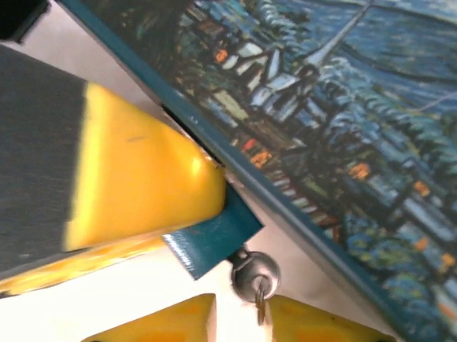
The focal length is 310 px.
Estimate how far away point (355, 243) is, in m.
0.062
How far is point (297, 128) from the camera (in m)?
0.068
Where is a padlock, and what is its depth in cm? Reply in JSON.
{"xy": [213, 238], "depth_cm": 8.6}
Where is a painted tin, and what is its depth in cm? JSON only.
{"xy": [365, 141], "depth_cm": 6.4}
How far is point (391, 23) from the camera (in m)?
0.067
